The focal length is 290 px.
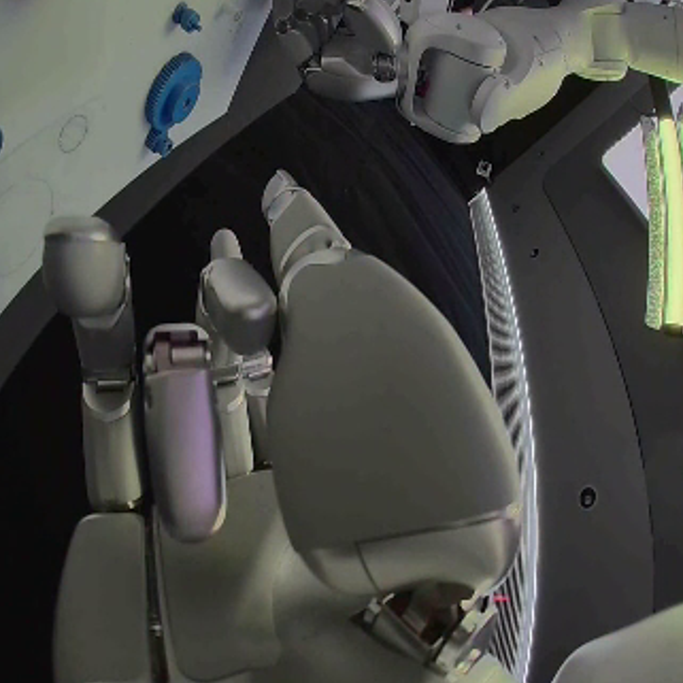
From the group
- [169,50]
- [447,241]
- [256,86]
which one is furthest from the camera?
[447,241]

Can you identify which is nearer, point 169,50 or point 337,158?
point 169,50

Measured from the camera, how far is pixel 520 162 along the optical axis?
2.222m

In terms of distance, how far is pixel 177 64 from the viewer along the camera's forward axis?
150 millimetres

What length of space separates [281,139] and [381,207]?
521mm

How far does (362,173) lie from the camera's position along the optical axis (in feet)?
3.960

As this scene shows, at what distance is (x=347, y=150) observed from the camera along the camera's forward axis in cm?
119.4

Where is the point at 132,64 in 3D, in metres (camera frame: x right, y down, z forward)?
(-0.133, -0.144, 0.116)

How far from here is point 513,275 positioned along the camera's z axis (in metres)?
1.713

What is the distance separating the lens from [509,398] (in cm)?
133.7

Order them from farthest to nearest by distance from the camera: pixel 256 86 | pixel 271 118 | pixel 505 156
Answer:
1. pixel 505 156
2. pixel 271 118
3. pixel 256 86

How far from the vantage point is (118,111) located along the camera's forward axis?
13.2 cm

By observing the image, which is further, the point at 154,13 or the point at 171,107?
the point at 171,107

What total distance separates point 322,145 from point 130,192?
38.64 inches

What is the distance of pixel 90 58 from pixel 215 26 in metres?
0.133

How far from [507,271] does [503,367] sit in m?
0.628

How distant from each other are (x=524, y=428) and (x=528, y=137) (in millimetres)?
2308

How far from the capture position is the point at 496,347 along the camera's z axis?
156.0cm

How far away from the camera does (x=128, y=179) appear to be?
19.9 centimetres

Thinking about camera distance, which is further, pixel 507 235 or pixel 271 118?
pixel 507 235

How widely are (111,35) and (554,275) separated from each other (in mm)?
1965

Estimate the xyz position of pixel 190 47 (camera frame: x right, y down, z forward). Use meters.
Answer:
(-0.117, -0.191, 0.159)

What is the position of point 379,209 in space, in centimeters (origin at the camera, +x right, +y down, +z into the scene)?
(17.6, -45.8, 120.0)
